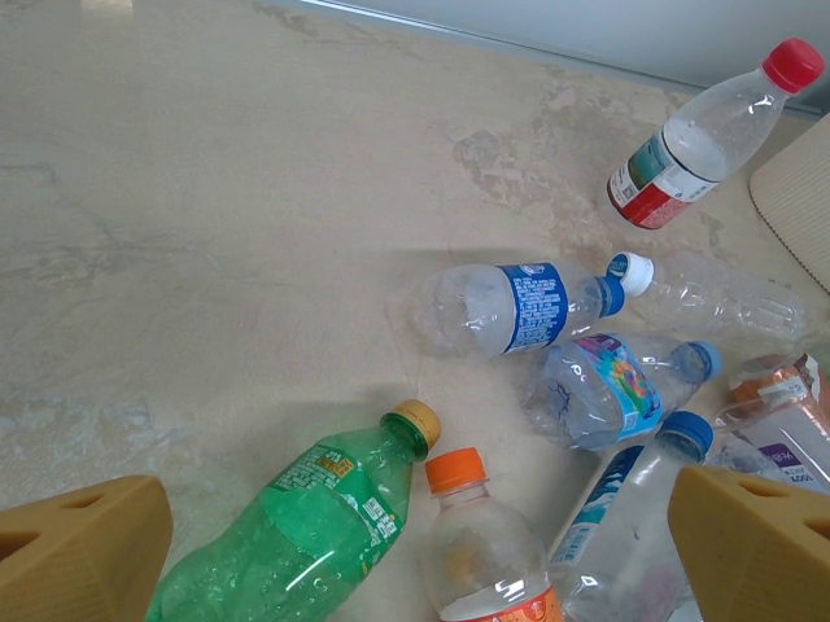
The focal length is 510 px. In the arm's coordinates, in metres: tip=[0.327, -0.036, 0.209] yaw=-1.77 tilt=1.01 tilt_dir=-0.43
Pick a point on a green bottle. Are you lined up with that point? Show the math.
Green bottle: pixel (320, 525)
Spot straight below the gripper: (299, 544)
Offset right in the image ≈ 0.008 m
Offset up in the image ≈ 0.008 m
Image right, in the arm's axes = (cos(yaw), sin(yaw)) = (cos(-1.77), sin(-1.77)) = (-0.198, -0.980)
Image up, in the arm's axes = (-sin(yaw), cos(yaw)) = (0.980, -0.198)
Move = offset right × image right + offset up × image up = 0.008 × (-0.198, -0.980) + 0.008 × (0.980, -0.198) = (0.006, -0.009) m
Goal = tip + move = (0.327, -0.036) + (0.006, -0.009) = (0.333, -0.045) m
Distance to move = √(0.006² + (-0.009)²) = 0.011 m
Lined up (within 0.02 m)? 0.011 < 0.02, so yes
